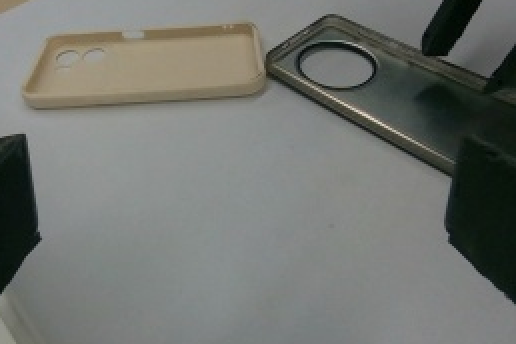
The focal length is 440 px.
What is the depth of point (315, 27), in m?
0.338
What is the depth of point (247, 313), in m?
0.182
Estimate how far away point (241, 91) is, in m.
0.286
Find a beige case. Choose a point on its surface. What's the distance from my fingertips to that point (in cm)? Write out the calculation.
Where the fingertips would meet: pixel (242, 146), depth ≈ 11.4 cm
Beige case: pixel (173, 63), depth ≈ 32.3 cm
Forward = object depth - fingertip depth = 32.3 - 11.4 = 20.9 cm
Right of the fingertips ≈ -3.4 cm
Down from the fingertips ≈ -4.8 cm
Total distance = sqrt(forward^2 + right^2 + down^2) = sqrt(20.9^2 + (-3.4)^2 + (-4.8)^2) = 21.7 cm
